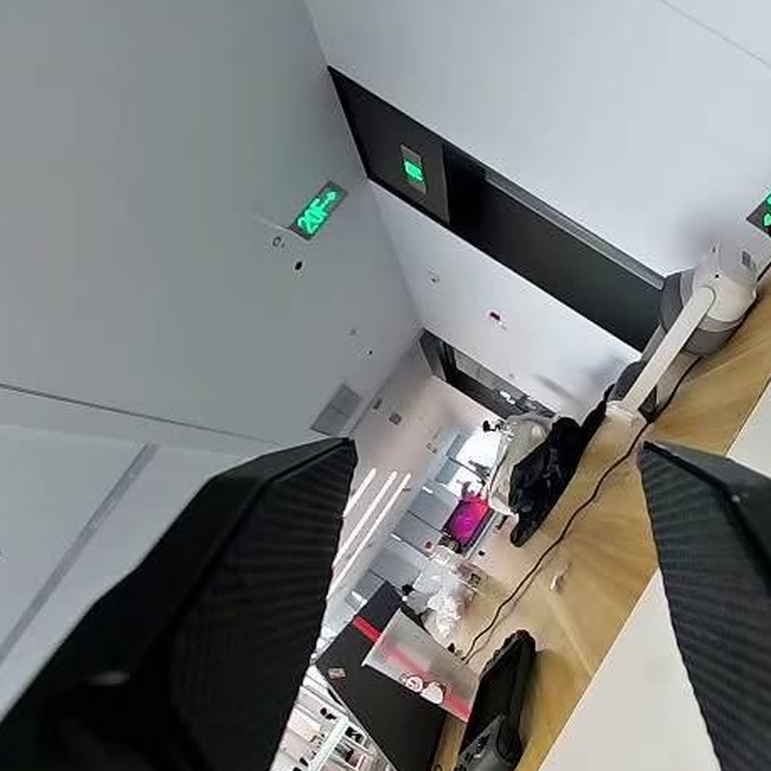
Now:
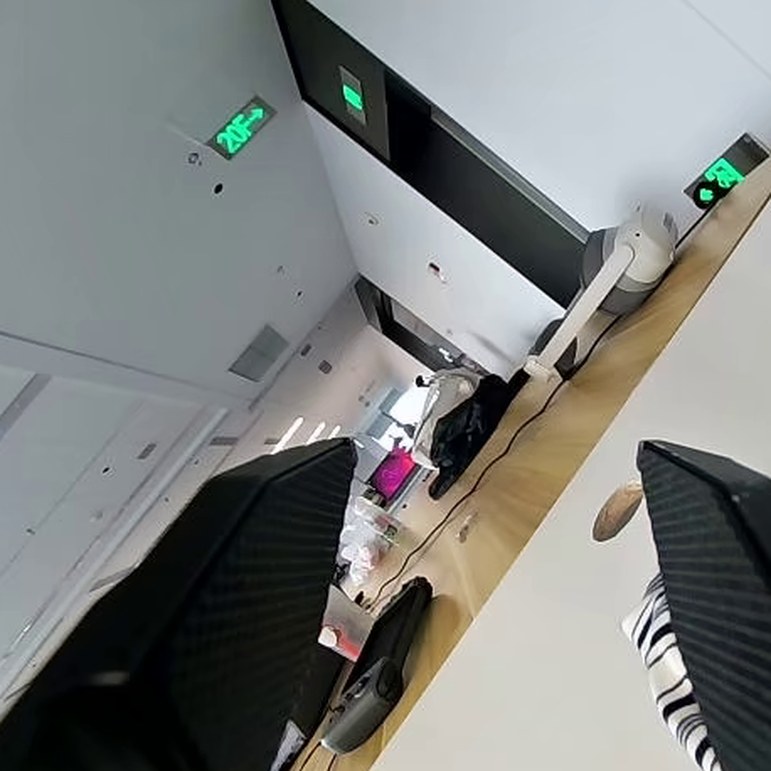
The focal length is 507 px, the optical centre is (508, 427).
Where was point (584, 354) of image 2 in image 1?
[667, 395]
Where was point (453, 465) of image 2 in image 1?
[533, 511]
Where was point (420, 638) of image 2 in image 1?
[529, 695]
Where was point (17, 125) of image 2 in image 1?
[128, 227]
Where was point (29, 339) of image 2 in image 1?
[141, 414]
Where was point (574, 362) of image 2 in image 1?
[657, 404]
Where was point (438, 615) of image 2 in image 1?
[547, 671]
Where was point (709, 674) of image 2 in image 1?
on the gripper
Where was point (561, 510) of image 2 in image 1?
hidden
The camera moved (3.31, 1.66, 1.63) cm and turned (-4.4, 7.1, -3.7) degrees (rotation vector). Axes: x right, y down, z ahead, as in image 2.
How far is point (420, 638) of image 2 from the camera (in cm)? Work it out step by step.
In image 1: (529, 695)
Lens distortion: small
With the camera's turn undone = (529, 695) rotated by (4.4, -7.1, 3.7) degrees = (451, 647)
Disparity in x = 451 − 420 = 31 px
Pixels from centre = 451 − 508 = -57 px
Depth = (focal length × move right − pixels from centre × move ahead) ÷ disparity = (507 × 3.31 − (-57) × 1.63) ÷ 31 = (1678.17 − (-92.91)) ÷ 31 = 1771.08 ÷ 31 = 57.1 cm
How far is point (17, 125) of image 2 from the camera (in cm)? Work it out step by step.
In image 1: (128, 227)
Lens distortion: too large to triangulate
Depth ≈ 161.7 cm
